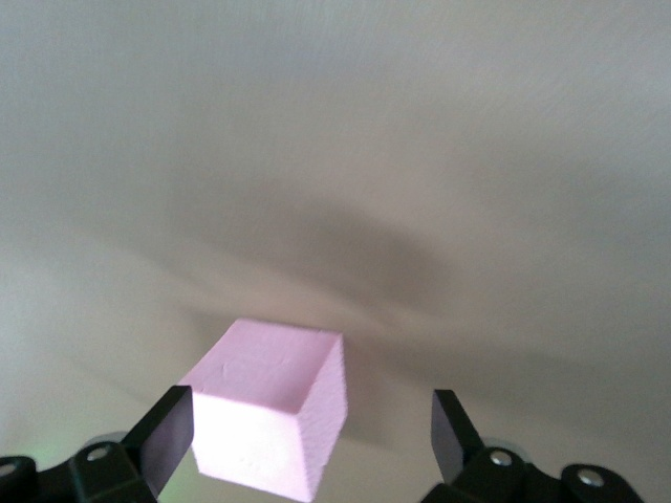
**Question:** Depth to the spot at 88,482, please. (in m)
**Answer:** 0.092 m from the camera.

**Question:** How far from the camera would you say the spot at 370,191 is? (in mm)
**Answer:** The spot at 370,191 sits about 180 mm away.

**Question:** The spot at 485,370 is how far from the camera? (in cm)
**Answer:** 20.2 cm.

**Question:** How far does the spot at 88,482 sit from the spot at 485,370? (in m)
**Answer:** About 0.171 m, straight-line.

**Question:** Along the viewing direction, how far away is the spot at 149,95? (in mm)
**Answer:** About 193 mm from the camera.

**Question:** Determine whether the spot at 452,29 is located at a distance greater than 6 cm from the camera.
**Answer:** yes

